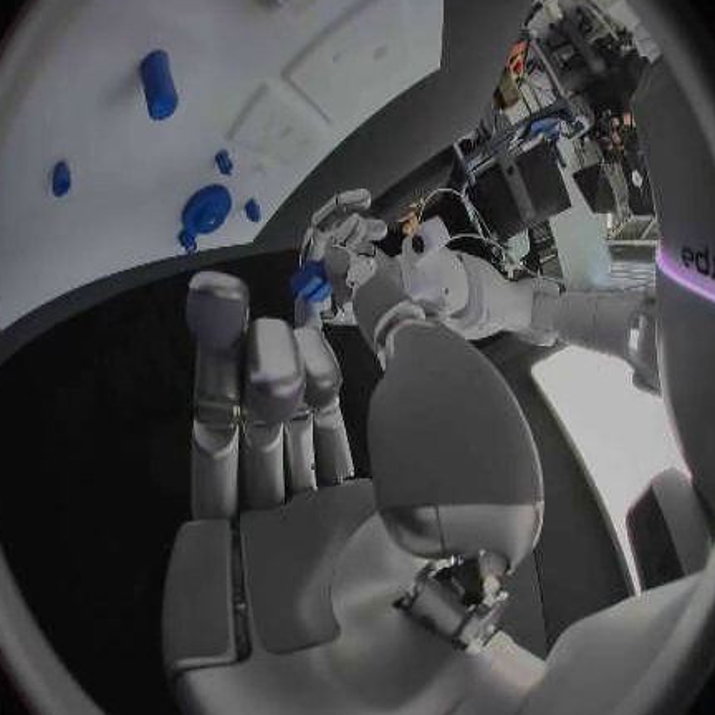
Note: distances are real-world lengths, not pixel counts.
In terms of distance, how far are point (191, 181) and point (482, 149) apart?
3.991 ft

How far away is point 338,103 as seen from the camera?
188mm

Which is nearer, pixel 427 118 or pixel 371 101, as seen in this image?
pixel 371 101

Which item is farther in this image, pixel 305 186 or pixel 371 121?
pixel 305 186

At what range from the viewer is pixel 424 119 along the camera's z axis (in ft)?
1.058

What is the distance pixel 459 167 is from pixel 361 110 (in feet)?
3.405

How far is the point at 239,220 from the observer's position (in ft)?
0.942

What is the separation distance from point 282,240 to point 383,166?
27.3cm

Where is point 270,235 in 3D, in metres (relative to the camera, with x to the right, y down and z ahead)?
(-0.182, -0.204, 0.419)

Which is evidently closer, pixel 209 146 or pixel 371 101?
pixel 209 146

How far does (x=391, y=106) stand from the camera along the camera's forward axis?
0.249 m

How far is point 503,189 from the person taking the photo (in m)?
0.875

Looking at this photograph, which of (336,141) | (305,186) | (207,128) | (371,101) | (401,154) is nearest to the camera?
(207,128)

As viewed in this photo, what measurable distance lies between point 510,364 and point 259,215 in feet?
8.586

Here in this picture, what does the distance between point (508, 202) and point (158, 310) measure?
153.2 cm

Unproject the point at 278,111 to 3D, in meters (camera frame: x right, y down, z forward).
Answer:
(-0.075, -0.189, 0.155)

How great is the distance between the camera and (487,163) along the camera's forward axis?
88.4 cm

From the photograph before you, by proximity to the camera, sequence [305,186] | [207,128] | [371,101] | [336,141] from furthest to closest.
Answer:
[305,186], [336,141], [371,101], [207,128]

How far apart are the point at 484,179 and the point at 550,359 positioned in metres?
1.700

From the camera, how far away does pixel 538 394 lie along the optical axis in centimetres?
180.4

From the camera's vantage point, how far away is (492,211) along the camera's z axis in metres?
1.005

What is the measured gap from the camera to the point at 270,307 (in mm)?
943

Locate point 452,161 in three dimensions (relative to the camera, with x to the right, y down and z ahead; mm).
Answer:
(538, -878, 999)
